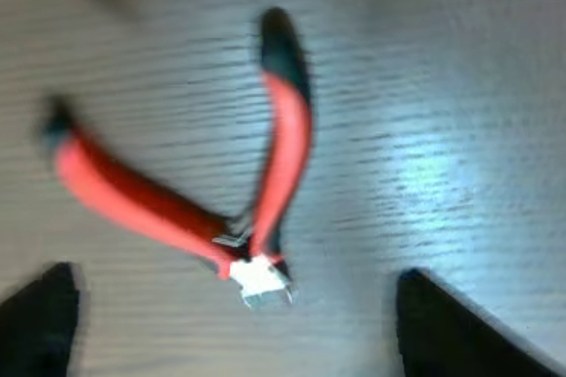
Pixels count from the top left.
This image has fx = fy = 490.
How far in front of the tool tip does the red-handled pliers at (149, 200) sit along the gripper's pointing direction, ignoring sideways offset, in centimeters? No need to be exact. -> 6 centimeters more.
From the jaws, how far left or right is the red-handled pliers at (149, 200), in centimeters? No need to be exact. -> My estimate is 3 centimeters left.
